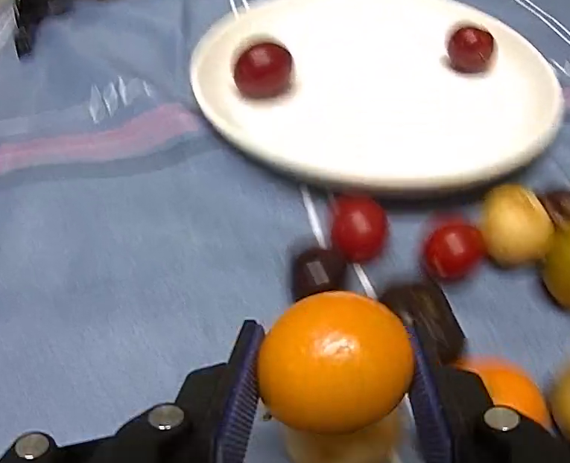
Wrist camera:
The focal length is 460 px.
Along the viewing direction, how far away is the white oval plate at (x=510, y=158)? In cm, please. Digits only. 21.7
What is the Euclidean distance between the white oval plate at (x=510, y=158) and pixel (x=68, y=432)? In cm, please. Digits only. 25.3
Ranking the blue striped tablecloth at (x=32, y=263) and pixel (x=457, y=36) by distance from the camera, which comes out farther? pixel (x=457, y=36)
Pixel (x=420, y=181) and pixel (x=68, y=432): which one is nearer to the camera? pixel (x=68, y=432)
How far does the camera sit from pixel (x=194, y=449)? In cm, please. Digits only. 7.3
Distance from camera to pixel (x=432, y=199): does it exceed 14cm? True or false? True
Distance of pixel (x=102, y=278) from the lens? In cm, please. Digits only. 22.5
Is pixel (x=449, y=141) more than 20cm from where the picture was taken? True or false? True
